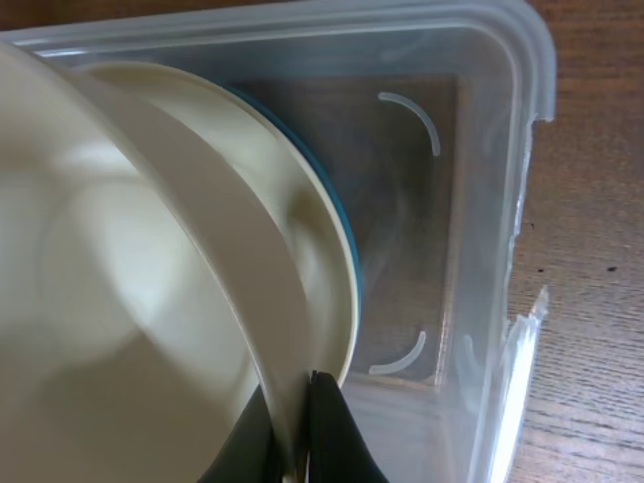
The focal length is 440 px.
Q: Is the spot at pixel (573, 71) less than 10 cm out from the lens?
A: no
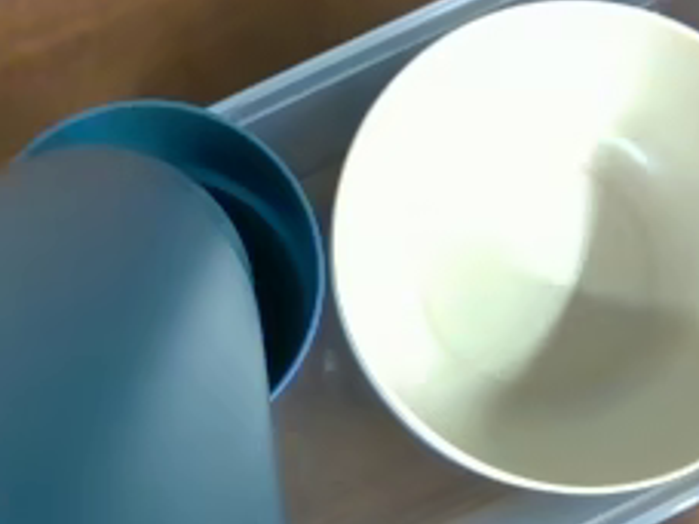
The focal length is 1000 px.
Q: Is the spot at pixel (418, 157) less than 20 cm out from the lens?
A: no
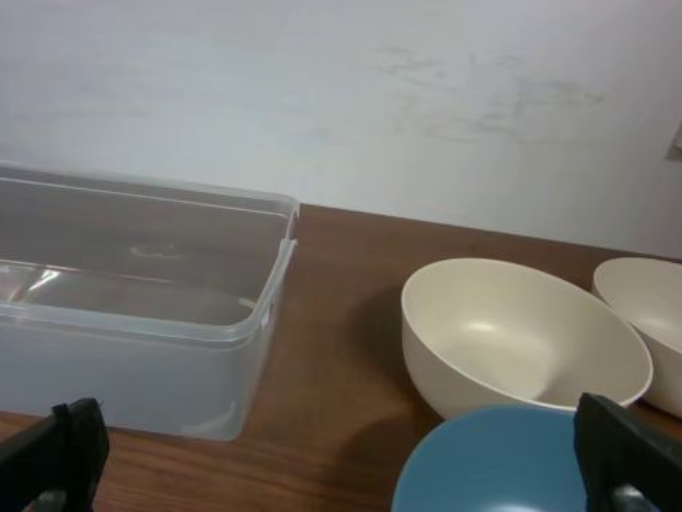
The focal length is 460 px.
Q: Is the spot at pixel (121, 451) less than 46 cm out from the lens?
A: yes
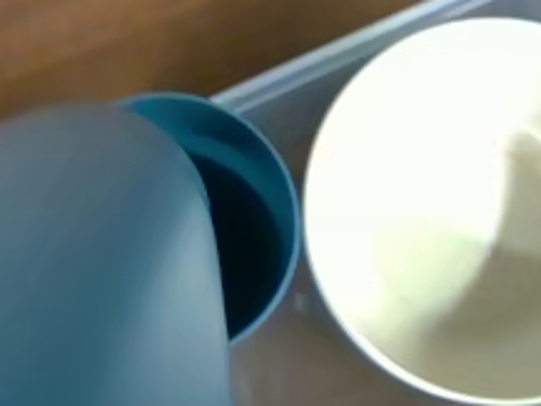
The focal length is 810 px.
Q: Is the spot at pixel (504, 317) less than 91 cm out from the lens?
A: yes
